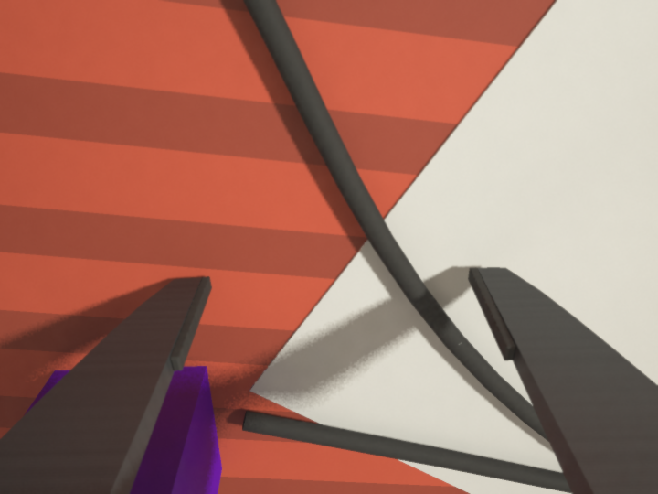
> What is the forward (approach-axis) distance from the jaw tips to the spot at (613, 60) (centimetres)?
Roughly 0.9 cm.
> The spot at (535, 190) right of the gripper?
Yes.
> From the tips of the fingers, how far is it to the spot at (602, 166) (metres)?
Roughly 0.077 m.
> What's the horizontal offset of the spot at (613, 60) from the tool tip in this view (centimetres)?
Right by 6.6 cm.
